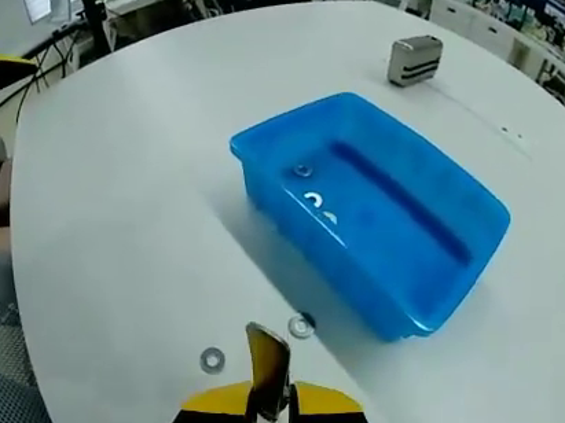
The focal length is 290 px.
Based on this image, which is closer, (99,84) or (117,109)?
(117,109)

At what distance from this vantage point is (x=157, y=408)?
0.128 metres

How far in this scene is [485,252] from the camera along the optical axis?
143 mm

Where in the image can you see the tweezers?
(267,368)

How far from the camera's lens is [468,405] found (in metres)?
0.127

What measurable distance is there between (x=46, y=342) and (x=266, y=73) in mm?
389

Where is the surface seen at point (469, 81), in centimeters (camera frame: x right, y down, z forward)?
(34.2, -24.8, 41.4)

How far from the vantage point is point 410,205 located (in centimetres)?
21.8

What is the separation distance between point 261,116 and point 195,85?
12.4 centimetres

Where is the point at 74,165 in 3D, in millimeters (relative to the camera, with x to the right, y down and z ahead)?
(-227, -57, 259)

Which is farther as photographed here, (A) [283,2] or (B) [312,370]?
(A) [283,2]

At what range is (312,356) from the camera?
0.153 m

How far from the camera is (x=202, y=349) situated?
15.4 cm

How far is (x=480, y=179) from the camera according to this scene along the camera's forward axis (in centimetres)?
25.2

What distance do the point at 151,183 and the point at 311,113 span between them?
147 mm

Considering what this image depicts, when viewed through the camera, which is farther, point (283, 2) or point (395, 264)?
point (283, 2)

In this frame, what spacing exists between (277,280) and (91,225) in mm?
164

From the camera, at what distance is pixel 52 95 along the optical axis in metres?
0.401
